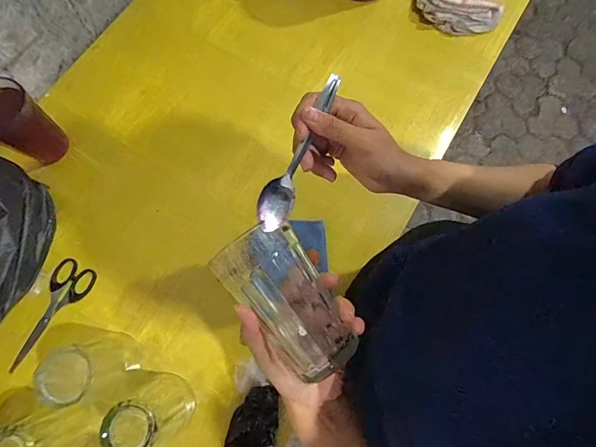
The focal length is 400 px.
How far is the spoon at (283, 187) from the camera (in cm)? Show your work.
Edges: (330, 76), (270, 232)
True size parallel to the image plane ≈ 13.5 cm
Size in the image = √((330 - 270)² + (232 - 76)²) = 167 px
Distance from the camera = focal length × true size / size in the image = 400 × 13.5 / 167 = 32.3 cm
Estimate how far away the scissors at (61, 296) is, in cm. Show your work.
Edges: (77, 263), (11, 374)
True size parallel to the image plane ≈ 17.5 cm
Size in the image = √((77 - 11)² + (374 - 263)²) = 129 px
Distance from the camera = focal length × true size / size in the image = 400 × 17.5 / 129 = 54.3 cm
